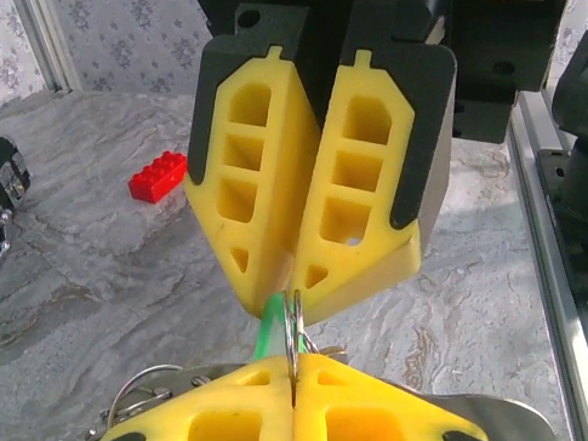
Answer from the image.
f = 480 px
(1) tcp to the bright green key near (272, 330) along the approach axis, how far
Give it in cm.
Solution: 1.7
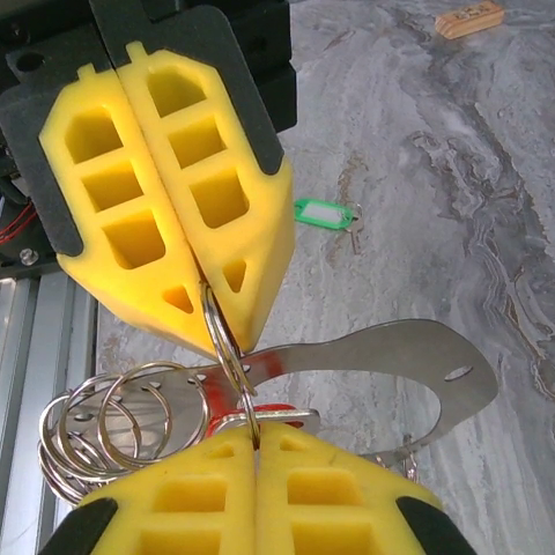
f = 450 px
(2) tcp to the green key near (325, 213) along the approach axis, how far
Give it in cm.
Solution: 25.6
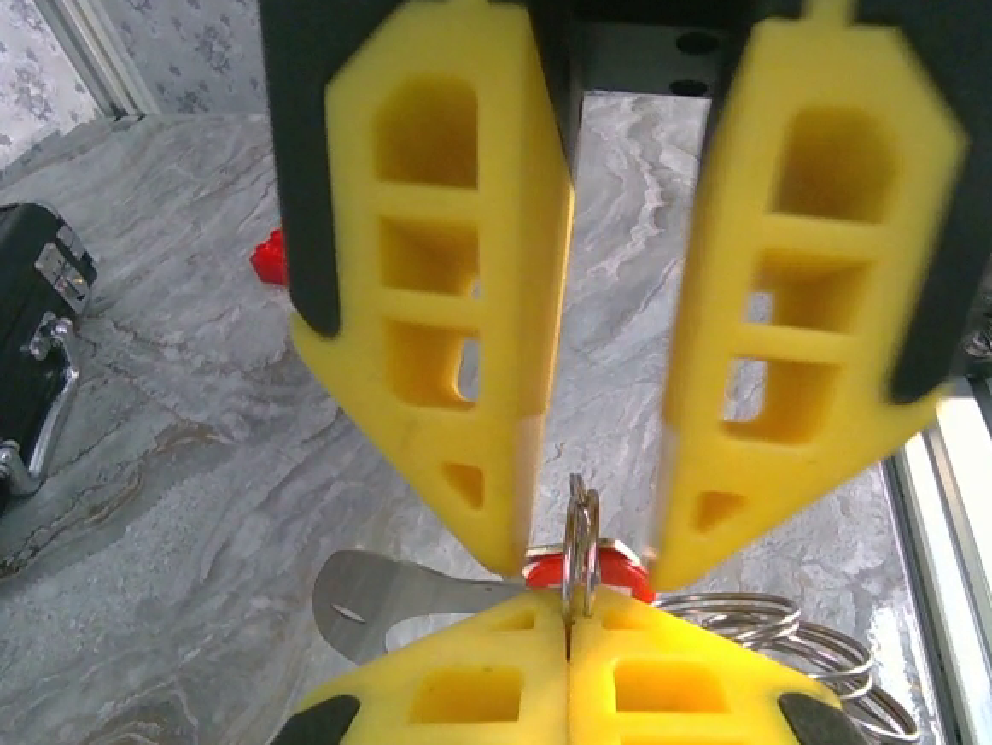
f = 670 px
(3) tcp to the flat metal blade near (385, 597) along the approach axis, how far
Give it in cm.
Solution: 14.2
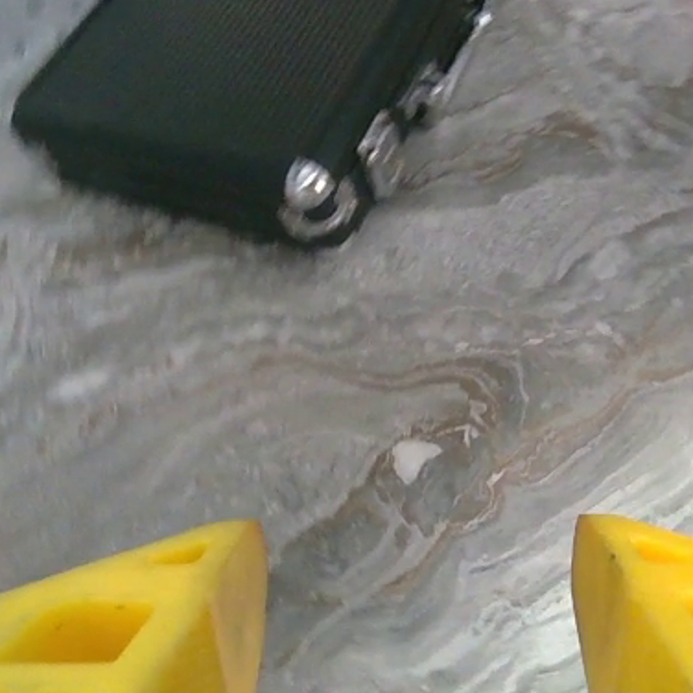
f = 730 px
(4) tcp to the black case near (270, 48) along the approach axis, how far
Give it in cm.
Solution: 31.7
